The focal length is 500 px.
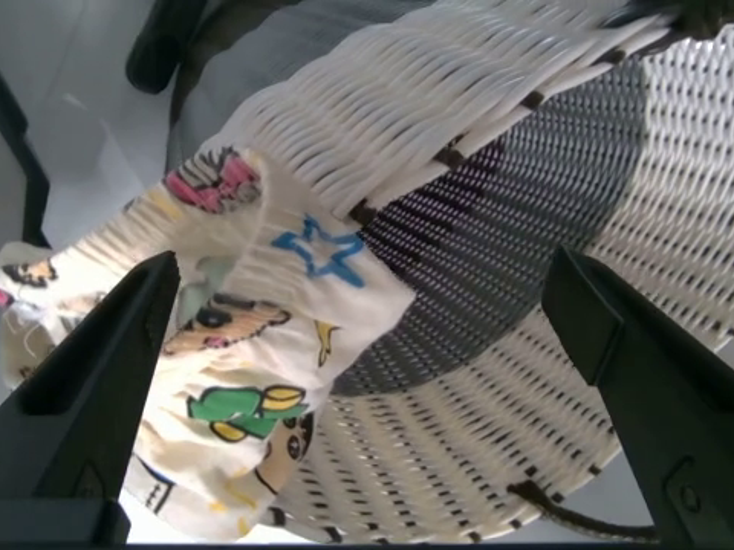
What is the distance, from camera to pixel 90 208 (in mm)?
526

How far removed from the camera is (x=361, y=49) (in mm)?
248

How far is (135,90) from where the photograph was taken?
48.2 cm

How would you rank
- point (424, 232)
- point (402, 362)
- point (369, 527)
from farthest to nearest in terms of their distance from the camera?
point (424, 232) → point (402, 362) → point (369, 527)

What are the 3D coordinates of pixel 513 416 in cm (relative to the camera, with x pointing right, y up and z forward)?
(12.1, -11.9, 42.4)

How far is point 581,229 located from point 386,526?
0.39 m

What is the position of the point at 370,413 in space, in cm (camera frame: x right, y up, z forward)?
(0.2, -11.3, 40.2)

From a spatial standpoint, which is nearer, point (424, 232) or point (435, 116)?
point (435, 116)

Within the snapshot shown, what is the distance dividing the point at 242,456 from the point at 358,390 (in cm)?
25.4

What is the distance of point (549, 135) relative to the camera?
56.6 centimetres

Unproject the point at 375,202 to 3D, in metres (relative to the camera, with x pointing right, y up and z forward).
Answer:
(0.002, 0.024, 0.165)

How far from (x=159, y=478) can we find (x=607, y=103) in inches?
19.35

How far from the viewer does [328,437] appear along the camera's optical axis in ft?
1.12

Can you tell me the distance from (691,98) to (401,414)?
351 mm

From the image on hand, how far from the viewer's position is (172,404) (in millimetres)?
151

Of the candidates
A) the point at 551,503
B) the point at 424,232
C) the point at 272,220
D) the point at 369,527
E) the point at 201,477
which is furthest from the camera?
the point at 424,232

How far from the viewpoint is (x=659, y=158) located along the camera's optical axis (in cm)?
48.9

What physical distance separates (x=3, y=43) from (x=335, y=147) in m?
0.41

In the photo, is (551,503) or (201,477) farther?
(551,503)

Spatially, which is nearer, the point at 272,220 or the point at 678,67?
the point at 272,220

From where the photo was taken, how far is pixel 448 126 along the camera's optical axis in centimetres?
17.4

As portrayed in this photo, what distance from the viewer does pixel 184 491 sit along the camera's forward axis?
0.558 ft

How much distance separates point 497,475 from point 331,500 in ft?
0.50
